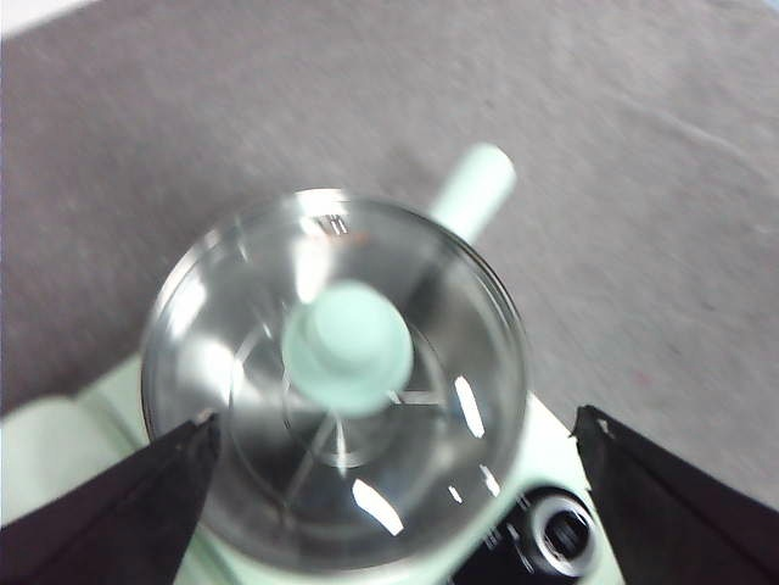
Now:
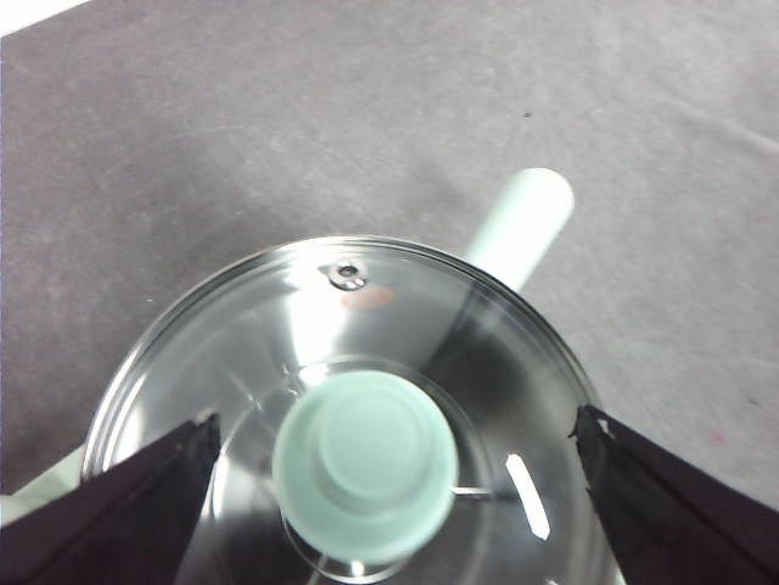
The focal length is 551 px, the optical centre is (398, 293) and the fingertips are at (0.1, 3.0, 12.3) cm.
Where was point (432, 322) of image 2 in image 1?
[401, 262]
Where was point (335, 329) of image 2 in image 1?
[325, 268]
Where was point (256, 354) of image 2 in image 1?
[263, 287]
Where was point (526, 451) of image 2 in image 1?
[470, 373]
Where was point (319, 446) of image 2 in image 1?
[318, 329]
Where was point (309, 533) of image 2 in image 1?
[312, 391]
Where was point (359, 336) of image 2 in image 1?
[345, 274]
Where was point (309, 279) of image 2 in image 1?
[305, 226]
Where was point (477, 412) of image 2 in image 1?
[437, 342]
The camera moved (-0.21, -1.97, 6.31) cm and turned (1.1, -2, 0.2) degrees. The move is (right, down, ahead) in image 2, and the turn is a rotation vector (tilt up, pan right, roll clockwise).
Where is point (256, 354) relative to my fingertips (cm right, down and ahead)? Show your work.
Same point in image 1: (263, 287)
Lens distortion: small
Corrected for the turn = (263, 287) rotated by (-1.1, 2, -0.2) degrees = (283, 298)
Parallax in y = 298 − 354 = -56 px
Pixels from centre = 298 − 293 = 5 px
Depth = (focal length × move down − pixels from centre × move ahead) / parallax = (551 × (-1.97) − 5 × 6.31) / (-56) = (-1085.47 − 31.55) / (-56) = -1117.02 / (-56) = 19.9 cm
Right of the camera = (x − centre x) × depth / focal length = (256 − 398) × 19.9 / 551 = -5.1 cm
Down from the camera = (y − centre y) × depth / focal length = (354 − 293) × 19.9 / 551 = 2.2 cm
Offset = (right, down, depth) − fingertips = (-5.1, 2.2, 19.9) − (0.1, 3.0, 12.3) = (-5.2, -0.8, 7.6) cm
Would closing now pinch that exact spot? no
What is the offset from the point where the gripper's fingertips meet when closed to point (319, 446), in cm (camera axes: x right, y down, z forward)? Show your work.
Same point in image 1: (318, 329)
Lens distortion: small
Corrected for the turn = (318, 329) rotated by (-1.1, 2, -0.2) degrees = (338, 340)
Parallax in y = 340 − 446 = -106 px
Pixels from centre = 340 − 293 = 47 px
Depth = (focal length × move down − pixels from centre × move ahead) / parallax = (551 × (-1.97) − 47 × 6.31) / (-106) = (-1085.47 − 296.57) / (-106) = -1382.04 / (-106) = 13.0 cm
Right of the camera = (x − centre x) × depth / focal length = (319 − 398) × 13.0 / 551 = -1.9 cm
Down from the camera = (y − centre y) × depth / focal length = (446 − 293) × 13.0 / 551 = 3.6 cm
Offset = (right, down, depth) − fingertips = (-1.9, 3.6, 13.0) − (0.1, 3.0, 12.3) = (-2.0, 0.6, 0.7) cm
Would closing now pinch that exact spot? yes
